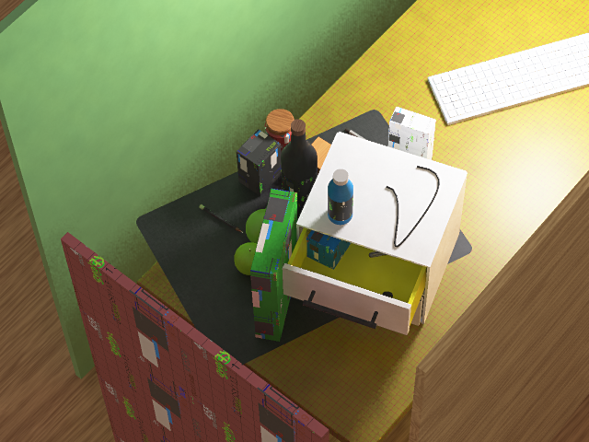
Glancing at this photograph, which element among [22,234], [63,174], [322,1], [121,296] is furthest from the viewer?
[22,234]

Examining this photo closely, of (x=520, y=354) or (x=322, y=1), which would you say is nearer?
(x=520, y=354)

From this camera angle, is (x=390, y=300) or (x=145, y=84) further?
(x=145, y=84)

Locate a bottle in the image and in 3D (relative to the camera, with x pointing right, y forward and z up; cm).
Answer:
[340, 198], at (8.8, 326.6, 4.3)

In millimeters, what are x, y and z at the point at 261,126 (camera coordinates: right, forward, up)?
(-85, 4417, 246)

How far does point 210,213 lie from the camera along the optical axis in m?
3.646

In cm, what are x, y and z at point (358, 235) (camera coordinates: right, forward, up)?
(12.6, 333.9, -2.8)

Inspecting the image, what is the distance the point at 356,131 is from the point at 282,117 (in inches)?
8.69

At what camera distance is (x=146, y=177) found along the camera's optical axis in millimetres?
4040

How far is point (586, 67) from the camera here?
12.506 ft

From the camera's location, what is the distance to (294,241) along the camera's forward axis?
3455 mm

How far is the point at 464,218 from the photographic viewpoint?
3.636 m

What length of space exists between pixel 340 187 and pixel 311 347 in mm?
404

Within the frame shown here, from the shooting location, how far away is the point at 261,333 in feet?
11.413

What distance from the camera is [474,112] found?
12.330ft

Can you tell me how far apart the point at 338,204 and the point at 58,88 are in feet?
2.114

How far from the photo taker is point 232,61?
4.055m

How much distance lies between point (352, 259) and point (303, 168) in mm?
214
